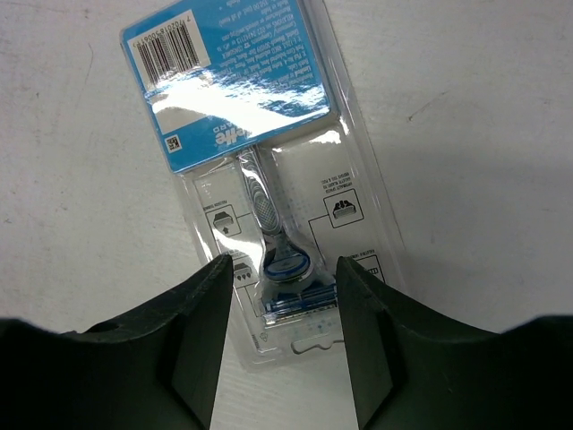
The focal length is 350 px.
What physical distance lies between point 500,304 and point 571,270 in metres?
0.03

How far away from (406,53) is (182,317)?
0.490 ft

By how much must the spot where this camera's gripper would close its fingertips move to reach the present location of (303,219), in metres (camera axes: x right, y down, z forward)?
(0.012, -0.016, 0.033)

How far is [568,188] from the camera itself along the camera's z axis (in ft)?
0.52

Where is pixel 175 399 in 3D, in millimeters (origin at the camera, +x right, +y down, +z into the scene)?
(-24, 41, 77)

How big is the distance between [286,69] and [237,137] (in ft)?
0.12

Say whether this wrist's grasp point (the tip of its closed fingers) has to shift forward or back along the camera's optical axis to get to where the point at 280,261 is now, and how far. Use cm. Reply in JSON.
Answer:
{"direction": "forward", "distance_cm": 2.8}

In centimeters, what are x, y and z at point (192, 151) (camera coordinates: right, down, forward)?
(-4.3, -2.9, 16.6)

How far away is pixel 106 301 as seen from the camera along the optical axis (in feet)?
0.70

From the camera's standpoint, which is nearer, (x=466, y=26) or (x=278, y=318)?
(x=466, y=26)

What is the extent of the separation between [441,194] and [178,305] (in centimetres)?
13.3

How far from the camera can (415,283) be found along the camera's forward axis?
0.582 feet

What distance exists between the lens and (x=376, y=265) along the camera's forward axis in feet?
0.59

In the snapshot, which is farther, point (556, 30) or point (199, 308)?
point (556, 30)

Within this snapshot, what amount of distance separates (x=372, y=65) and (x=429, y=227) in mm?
82

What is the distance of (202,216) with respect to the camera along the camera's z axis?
0.19 meters

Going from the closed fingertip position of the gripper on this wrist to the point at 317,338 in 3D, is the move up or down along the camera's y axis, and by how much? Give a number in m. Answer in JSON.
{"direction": "down", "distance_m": 0.049}

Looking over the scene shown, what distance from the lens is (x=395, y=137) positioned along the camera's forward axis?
168 mm

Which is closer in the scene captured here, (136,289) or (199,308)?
(199,308)

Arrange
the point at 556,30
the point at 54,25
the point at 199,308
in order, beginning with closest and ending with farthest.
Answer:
the point at 199,308 → the point at 556,30 → the point at 54,25

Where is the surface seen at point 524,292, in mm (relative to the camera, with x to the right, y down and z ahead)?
(116, 38, 169)

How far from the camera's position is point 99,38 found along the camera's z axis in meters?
0.19

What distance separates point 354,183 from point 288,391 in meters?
0.12

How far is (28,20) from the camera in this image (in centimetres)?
19.3

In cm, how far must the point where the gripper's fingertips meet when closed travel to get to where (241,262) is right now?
4.8

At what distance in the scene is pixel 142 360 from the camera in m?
0.06

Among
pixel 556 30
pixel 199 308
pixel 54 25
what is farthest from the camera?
pixel 54 25
